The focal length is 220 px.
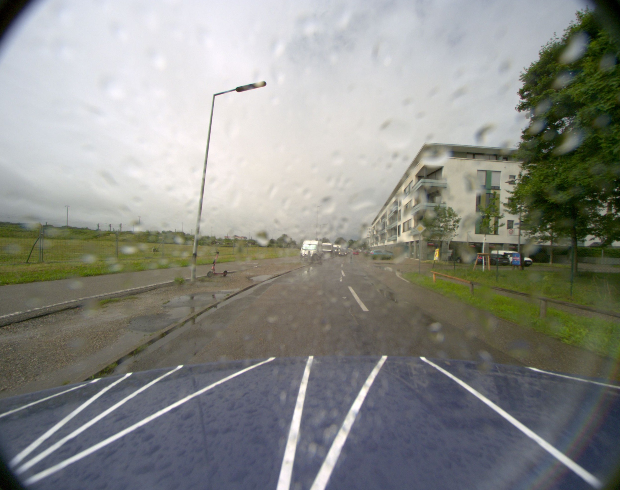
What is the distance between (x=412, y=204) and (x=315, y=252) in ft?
79.2

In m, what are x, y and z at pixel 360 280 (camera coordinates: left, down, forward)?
(-2.45, 1.64, 10.80)

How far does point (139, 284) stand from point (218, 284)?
259 centimetres

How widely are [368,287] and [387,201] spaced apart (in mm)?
70749

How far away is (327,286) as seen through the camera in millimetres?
9023

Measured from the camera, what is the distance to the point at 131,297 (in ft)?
20.4

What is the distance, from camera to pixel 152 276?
9.46 m

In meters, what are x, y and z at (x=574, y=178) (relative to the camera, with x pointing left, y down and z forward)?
(-11.00, -2.86, 9.10)

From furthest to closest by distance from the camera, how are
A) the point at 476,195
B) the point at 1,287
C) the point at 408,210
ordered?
the point at 408,210, the point at 476,195, the point at 1,287

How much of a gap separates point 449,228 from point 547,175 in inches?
563

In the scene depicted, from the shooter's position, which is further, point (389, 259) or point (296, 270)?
point (389, 259)

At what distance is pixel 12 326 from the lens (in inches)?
152

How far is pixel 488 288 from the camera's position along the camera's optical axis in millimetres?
9732

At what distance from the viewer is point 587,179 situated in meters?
8.67

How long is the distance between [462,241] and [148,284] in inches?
1525

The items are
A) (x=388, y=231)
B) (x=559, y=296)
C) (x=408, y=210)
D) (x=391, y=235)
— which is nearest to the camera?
(x=559, y=296)

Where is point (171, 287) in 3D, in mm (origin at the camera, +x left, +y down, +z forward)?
(4991, 1429, 7777)

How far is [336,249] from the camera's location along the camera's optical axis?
189 ft

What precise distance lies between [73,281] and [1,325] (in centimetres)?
437

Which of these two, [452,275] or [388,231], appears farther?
[388,231]

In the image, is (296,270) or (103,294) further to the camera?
(296,270)

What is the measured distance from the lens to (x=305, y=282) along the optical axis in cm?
1020

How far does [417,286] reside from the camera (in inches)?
390
